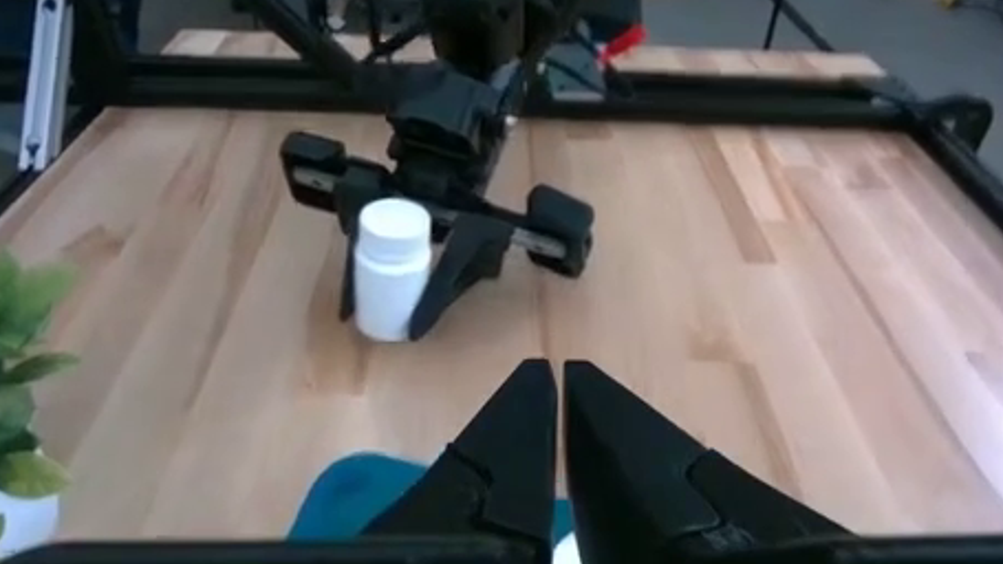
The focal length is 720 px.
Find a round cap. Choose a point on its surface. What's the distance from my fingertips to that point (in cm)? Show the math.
Where the fingertips would meet: at (575, 396), depth ≈ 10.9 cm
Round cap: at (393, 221), depth ≈ 36.6 cm
Ahead = object depth - fingertip depth = 36.6 - 10.9 = 25.7 cm
Right of the fingertips ≈ -6.7 cm
Down from the fingertips ≈ -4.5 cm
Total distance = sqrt(ahead^2 + right^2 + down^2) = sqrt(25.7^2 + (-6.7)^2 + (-4.5)^2) = 26.9 cm
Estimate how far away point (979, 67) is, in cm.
303.4
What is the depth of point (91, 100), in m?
0.616
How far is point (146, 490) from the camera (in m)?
0.329
